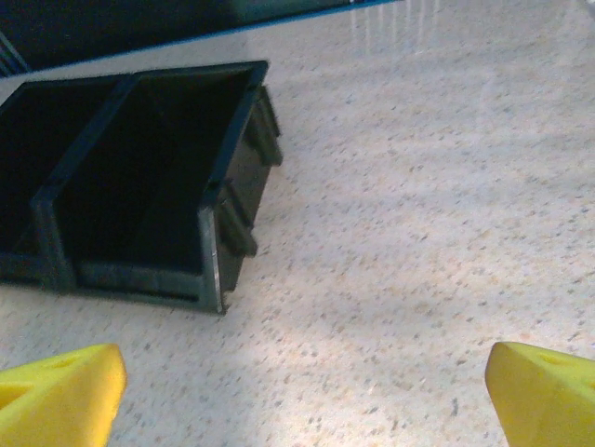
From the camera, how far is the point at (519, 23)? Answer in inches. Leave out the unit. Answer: 14.5
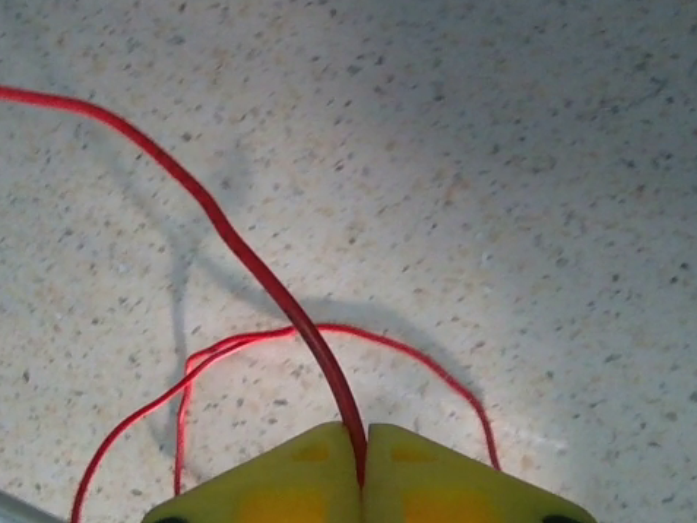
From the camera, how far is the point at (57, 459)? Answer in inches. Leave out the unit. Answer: 10.5
